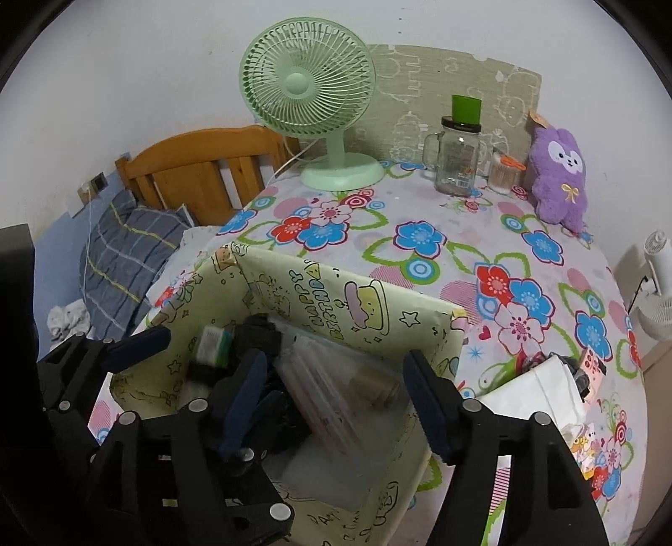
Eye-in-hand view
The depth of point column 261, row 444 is 0.095 m.
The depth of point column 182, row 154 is 0.668 m.
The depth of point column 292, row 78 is 0.272 m.
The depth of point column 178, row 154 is 0.669 m.
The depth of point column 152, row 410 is 0.132 m.
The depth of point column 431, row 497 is 0.139 m.
